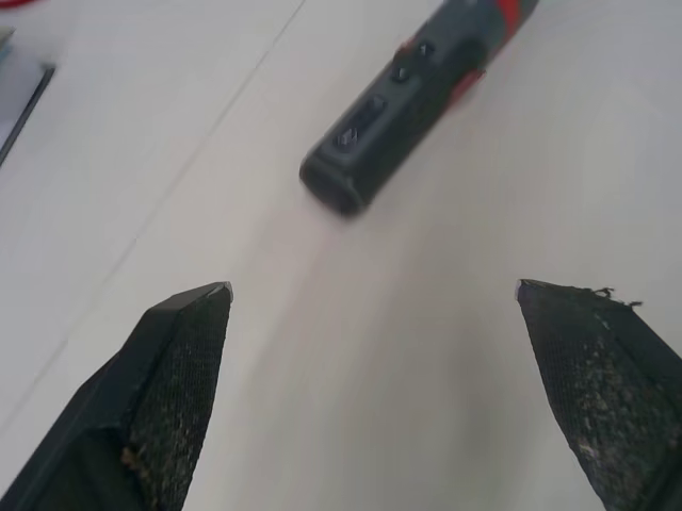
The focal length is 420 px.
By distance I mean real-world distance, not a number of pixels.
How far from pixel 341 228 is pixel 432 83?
75 millimetres

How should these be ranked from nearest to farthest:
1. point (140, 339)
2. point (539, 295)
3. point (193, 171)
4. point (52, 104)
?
point (140, 339) → point (539, 295) → point (193, 171) → point (52, 104)

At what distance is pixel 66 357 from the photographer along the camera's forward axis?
22.7cm

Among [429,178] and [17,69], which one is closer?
[429,178]

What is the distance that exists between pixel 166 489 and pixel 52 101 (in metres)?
0.345

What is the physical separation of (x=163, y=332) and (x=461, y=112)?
17.9 centimetres

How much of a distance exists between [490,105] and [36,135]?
0.311 meters

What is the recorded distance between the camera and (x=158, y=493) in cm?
6.2

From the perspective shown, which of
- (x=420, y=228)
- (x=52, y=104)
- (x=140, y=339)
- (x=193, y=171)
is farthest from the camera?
(x=52, y=104)

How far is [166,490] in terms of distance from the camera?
0.065 m

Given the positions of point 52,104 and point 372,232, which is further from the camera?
point 52,104

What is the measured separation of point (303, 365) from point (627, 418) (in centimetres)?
12.9

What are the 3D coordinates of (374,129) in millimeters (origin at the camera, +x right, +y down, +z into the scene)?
(14, -54, 176)

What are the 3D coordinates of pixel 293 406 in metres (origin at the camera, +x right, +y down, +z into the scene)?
(-0.019, 0.059, 0.166)

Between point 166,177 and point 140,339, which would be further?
point 166,177

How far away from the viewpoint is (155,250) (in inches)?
9.09

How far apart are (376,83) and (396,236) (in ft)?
0.226

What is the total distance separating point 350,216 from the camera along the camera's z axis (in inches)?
7.85

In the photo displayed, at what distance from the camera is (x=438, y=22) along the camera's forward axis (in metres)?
0.185

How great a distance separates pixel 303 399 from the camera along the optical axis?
16.7 centimetres

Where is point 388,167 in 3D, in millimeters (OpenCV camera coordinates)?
(21, -39, 183)

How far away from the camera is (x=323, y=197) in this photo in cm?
19.3

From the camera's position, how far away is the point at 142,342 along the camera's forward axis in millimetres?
68
